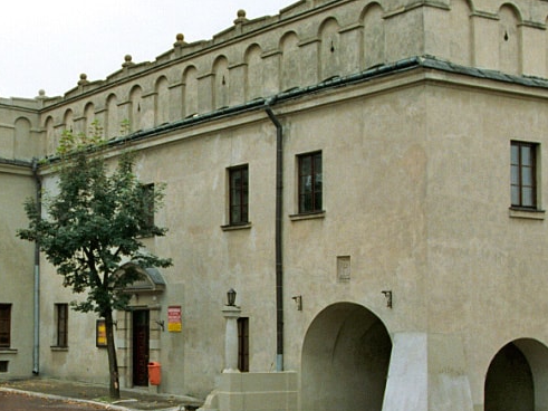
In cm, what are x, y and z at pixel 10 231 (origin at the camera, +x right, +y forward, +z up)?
(-887, 3510, -85)

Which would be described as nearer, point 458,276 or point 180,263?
point 458,276

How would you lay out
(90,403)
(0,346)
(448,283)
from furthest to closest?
(0,346) → (90,403) → (448,283)

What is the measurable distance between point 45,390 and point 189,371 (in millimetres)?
4872

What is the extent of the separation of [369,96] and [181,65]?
782cm

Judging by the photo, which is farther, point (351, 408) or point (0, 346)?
point (0, 346)

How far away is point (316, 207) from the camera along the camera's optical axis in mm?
24982

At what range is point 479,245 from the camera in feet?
75.2

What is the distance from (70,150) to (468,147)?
11509 mm

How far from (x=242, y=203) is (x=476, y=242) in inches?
266

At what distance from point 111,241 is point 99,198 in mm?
1212

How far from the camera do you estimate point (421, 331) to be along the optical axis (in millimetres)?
21831

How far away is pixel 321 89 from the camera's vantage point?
81.3ft

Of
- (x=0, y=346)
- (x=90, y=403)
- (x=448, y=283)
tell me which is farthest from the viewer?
(x=0, y=346)

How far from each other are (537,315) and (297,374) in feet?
17.8

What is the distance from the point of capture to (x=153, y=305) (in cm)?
2964

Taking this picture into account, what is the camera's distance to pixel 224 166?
27.8m

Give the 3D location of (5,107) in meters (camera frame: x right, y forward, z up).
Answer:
(-9.12, 35.56, 3.35)

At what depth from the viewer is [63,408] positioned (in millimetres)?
25367

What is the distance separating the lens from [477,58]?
934 inches

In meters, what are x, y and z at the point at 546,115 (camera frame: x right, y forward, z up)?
(5.98, 24.72, 1.96)

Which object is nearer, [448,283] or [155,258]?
[448,283]

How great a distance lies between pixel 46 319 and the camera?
34.8 m
